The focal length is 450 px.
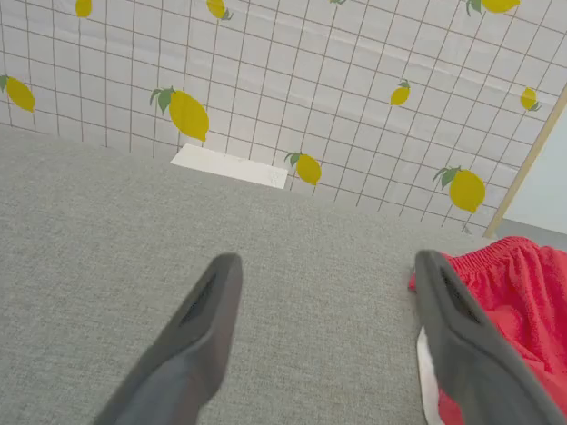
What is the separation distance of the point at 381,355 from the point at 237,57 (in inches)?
27.15

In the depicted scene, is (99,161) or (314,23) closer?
(99,161)

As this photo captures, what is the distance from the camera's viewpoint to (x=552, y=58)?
75.5 centimetres

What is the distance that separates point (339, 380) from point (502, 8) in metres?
0.738

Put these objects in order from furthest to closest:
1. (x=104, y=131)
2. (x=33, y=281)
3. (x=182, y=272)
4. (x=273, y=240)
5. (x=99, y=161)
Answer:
1. (x=104, y=131)
2. (x=99, y=161)
3. (x=273, y=240)
4. (x=182, y=272)
5. (x=33, y=281)

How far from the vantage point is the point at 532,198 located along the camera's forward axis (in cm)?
107.7

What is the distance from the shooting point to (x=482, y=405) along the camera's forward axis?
6.7 centimetres

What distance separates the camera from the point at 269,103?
0.855 metres

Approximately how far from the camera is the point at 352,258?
0.330 m

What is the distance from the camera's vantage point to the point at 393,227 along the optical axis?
40.1 centimetres

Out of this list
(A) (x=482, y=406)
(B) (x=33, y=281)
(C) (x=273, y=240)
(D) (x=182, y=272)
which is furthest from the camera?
(C) (x=273, y=240)

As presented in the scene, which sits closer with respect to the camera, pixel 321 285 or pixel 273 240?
pixel 321 285

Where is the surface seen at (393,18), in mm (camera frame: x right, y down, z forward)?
(187, -330, 757)

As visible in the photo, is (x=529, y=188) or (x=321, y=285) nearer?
(x=321, y=285)

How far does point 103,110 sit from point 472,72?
0.701 m

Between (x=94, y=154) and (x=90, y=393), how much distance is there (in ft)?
0.817

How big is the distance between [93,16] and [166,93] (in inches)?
6.79

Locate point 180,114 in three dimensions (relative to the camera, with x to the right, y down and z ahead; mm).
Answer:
(-200, -190, 887)

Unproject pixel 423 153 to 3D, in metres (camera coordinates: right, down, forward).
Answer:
(0.277, -0.117, 0.868)

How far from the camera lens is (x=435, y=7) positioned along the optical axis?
74.0cm

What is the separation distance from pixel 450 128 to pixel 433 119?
0.038 metres

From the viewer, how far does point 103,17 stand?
0.810 meters

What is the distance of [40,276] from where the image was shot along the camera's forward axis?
25.1cm
